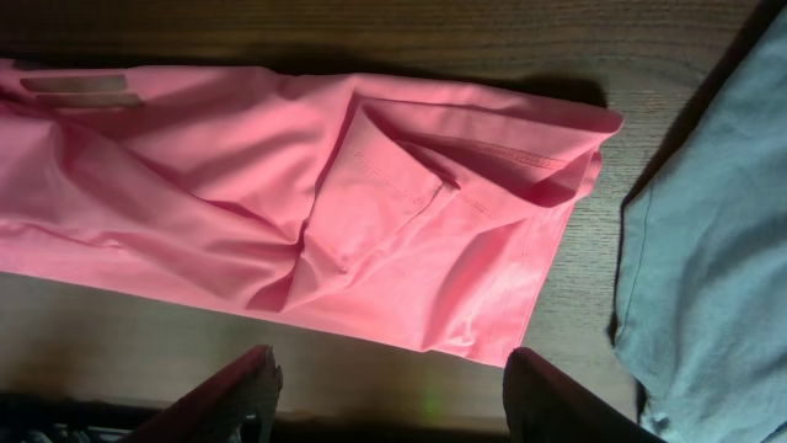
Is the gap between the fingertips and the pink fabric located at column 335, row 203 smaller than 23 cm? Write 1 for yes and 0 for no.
1
